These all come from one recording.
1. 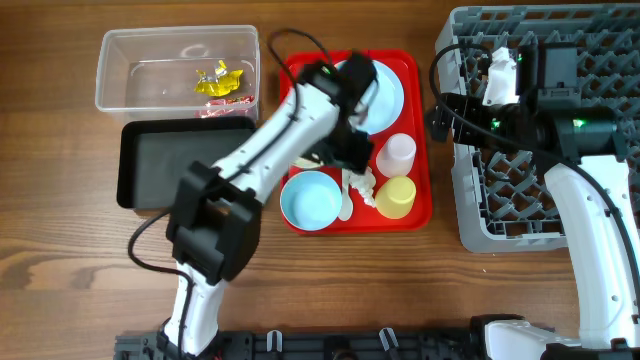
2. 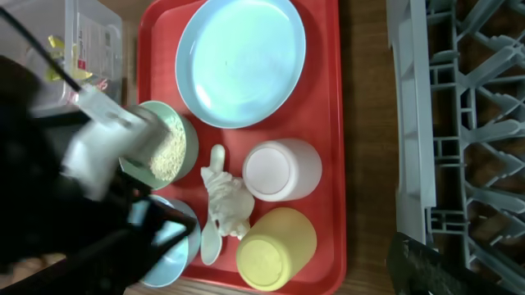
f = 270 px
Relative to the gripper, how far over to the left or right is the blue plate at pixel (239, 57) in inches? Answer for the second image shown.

Estimate: 1.1 inches left.

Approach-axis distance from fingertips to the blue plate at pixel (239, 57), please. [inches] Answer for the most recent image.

It's 11.9 inches.

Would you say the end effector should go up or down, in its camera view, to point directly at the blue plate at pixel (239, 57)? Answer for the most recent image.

Camera frame says up.

